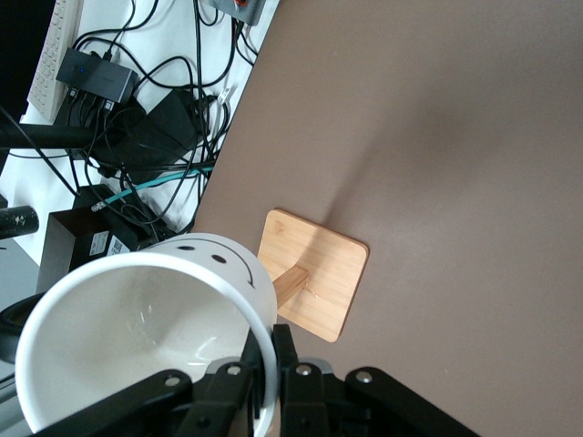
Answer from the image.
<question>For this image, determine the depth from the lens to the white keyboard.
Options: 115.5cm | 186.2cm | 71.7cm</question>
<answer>71.7cm</answer>
